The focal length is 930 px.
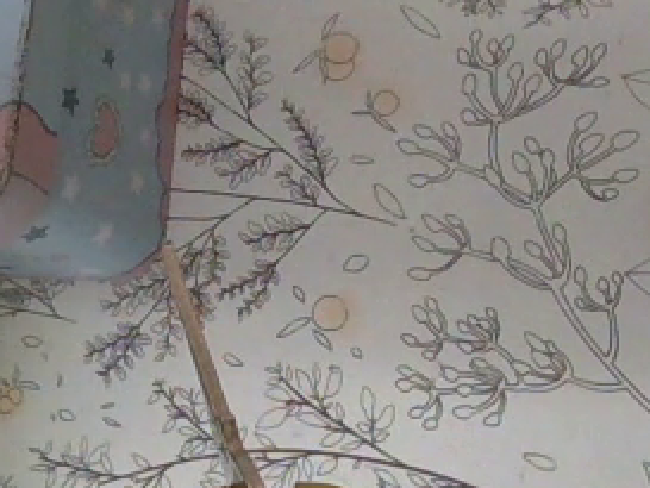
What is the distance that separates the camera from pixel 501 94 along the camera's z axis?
22.9 cm

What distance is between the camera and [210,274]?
24.4cm

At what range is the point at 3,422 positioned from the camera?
255 millimetres

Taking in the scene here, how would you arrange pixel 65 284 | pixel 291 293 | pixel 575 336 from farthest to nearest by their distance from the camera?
pixel 65 284 > pixel 291 293 > pixel 575 336

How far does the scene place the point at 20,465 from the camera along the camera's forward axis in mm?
251

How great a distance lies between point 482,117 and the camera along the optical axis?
0.754 feet

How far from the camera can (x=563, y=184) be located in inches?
8.69

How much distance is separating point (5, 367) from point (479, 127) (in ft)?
0.476

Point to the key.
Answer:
(222, 405)

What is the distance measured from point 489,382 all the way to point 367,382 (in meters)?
0.029

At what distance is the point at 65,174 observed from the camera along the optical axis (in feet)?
0.644

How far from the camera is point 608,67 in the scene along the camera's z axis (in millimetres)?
223

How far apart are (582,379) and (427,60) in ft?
0.282

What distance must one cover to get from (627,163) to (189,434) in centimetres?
12.5

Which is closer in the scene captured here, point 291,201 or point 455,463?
point 455,463

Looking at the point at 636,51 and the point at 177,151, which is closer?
the point at 636,51

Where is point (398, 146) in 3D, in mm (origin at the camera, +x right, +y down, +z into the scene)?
(18, -25, 235)

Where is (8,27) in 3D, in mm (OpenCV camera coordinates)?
(-64, -43, 180)
